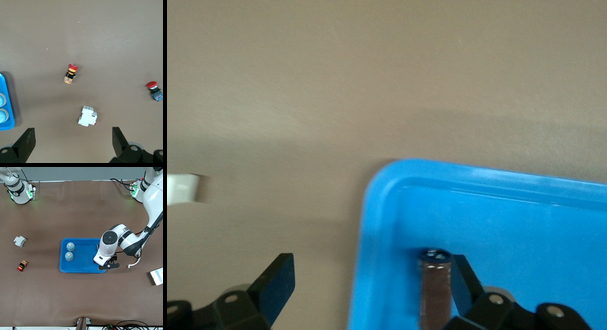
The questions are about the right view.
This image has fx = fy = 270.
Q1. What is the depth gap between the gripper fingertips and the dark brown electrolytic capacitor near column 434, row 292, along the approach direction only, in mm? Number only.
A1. 34

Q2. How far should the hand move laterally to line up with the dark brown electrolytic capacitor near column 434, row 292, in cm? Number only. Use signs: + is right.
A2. +4.5

